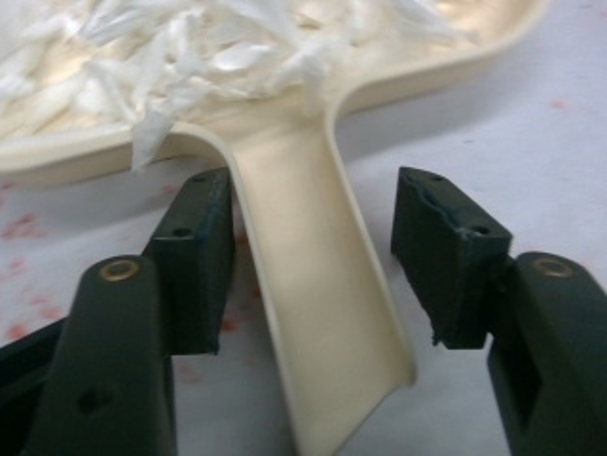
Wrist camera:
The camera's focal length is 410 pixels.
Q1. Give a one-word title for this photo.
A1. Gripping

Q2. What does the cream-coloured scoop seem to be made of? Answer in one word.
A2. Plastic

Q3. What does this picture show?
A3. Two dark gripper fingers are positioned on either side of the handle of a cream-coloured scoop or dustpan holding white scraps, on a white surface with red marks.

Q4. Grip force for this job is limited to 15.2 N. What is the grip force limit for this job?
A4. 15.2 N

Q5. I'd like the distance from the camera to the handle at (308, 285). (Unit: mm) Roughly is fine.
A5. 96 millimeters

